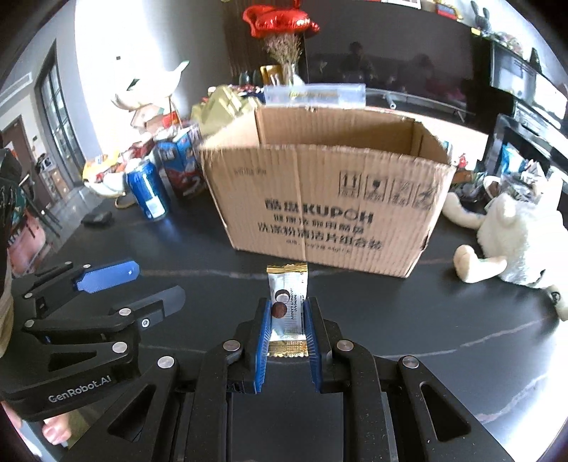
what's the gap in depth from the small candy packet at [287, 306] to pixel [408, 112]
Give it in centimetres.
80.1
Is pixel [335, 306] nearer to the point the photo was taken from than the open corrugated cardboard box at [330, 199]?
no
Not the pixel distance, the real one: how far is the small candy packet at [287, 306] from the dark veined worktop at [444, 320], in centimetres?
19.7
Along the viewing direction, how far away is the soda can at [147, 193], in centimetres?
32.7
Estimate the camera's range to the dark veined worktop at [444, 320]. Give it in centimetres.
18.9
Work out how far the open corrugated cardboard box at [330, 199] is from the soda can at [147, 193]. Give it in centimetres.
32.6
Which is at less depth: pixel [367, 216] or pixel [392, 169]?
pixel [392, 169]
